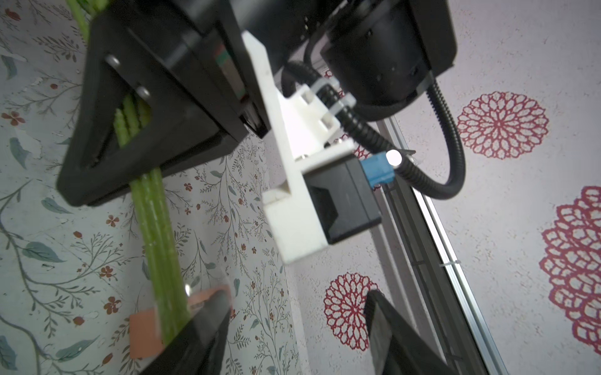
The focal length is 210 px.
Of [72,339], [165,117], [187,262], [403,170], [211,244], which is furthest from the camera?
[211,244]

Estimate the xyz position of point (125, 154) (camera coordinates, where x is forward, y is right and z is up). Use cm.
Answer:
(9.4, -7.8, 1.2)

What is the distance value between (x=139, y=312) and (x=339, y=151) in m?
0.308

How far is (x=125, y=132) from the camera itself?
107 millimetres

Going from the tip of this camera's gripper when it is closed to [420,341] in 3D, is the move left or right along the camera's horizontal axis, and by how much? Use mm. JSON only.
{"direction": "right", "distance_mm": 38}

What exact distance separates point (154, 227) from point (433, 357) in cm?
11.7

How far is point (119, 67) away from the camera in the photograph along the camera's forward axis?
89 mm

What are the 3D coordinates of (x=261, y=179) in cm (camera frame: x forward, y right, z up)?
(67.2, -11.9, 1.4)

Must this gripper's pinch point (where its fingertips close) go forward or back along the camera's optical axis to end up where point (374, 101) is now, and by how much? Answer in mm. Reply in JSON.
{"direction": "forward", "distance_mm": 44}

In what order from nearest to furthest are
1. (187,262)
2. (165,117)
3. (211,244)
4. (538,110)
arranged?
(165,117) < (187,262) < (211,244) < (538,110)

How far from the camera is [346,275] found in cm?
58.9

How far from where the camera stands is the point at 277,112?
0.281ft

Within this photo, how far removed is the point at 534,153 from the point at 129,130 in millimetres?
727

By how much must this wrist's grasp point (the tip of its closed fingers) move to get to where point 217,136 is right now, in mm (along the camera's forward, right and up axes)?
(16, -44, 74)

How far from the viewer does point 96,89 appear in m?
0.095

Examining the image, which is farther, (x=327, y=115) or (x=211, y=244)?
(x=211, y=244)

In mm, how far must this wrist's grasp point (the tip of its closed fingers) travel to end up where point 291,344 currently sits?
548

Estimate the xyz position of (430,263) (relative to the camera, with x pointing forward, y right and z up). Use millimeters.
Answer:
(405, 255, -145)

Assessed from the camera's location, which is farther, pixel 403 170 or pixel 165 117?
pixel 403 170

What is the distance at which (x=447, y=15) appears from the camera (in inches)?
4.54

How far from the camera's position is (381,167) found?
0.098 metres

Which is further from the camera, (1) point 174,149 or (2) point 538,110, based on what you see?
(2) point 538,110

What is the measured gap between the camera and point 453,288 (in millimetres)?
458

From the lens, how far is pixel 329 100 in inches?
3.99

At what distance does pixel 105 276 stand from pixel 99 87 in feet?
0.813

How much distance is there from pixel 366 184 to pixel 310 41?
86 millimetres

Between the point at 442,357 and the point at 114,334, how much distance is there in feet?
1.986
